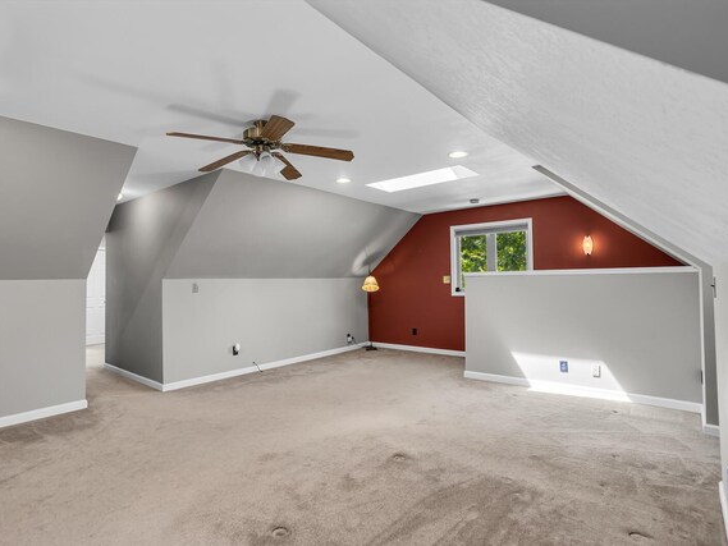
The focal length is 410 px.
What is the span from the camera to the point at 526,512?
7.43 feet

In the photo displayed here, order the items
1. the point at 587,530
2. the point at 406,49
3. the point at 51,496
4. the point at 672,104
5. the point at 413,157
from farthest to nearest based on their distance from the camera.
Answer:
the point at 413,157, the point at 51,496, the point at 587,530, the point at 406,49, the point at 672,104

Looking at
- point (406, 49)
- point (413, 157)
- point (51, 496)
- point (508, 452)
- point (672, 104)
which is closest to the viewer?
point (672, 104)

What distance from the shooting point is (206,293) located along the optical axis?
5366mm

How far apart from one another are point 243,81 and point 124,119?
43.9 inches

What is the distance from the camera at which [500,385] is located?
192 inches

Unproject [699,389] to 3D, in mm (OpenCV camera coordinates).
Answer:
(3150, 1094, 3874)

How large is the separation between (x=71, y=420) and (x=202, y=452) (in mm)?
1740

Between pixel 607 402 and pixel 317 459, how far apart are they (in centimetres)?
307

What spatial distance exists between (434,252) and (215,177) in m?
3.94

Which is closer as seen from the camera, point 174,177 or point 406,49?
point 406,49

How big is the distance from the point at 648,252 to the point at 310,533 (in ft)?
16.8

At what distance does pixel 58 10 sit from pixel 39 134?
5.61 ft

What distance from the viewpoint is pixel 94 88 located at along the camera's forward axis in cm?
247

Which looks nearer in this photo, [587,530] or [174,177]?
[587,530]

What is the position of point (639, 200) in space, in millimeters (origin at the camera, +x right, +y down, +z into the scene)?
(923, -245, 1383)

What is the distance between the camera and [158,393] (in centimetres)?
476

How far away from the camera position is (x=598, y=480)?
2590 millimetres

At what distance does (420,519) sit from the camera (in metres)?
2.19

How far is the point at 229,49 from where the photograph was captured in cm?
207

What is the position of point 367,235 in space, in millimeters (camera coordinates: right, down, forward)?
(62, -603, 6707)

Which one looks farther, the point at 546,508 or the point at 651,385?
the point at 651,385

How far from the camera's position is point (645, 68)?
0.49 metres
